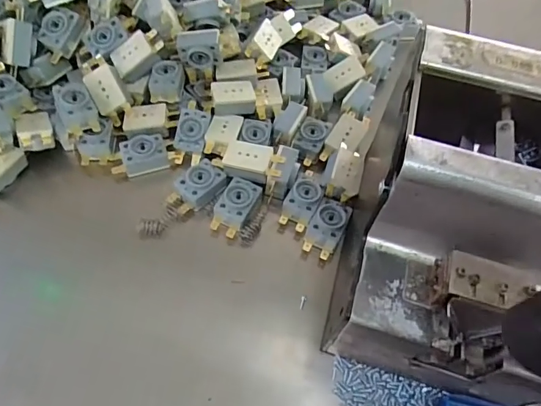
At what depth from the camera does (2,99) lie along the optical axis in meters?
0.349

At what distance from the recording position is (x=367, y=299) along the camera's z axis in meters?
0.237

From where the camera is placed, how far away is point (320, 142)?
1.243 ft

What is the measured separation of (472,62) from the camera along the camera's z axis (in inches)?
9.85

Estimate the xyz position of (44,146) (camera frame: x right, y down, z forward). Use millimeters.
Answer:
(-187, -47, 350)

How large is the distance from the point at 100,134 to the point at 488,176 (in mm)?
299

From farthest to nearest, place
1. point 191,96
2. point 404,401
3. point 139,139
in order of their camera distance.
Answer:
point 191,96 > point 139,139 > point 404,401

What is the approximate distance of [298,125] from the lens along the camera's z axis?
1.250 feet

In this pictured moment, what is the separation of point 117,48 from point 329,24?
8.82 inches

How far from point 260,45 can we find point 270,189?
5.85 inches

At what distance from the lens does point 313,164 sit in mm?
380

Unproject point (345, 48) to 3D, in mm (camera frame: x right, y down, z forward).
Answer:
(76, -155, 430)

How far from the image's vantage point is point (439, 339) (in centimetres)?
22.9

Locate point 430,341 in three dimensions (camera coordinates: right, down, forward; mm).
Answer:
(85, 74, 229)

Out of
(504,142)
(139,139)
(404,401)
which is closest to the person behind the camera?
(504,142)

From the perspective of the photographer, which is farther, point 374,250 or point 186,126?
point 186,126

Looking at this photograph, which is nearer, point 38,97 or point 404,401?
point 404,401

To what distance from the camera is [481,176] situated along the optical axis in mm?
206

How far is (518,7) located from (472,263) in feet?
1.381

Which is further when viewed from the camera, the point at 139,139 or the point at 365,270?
the point at 139,139

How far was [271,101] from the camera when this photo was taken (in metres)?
0.398

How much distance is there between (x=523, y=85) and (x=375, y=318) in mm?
155

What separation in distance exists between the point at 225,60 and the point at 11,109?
0.625 feet
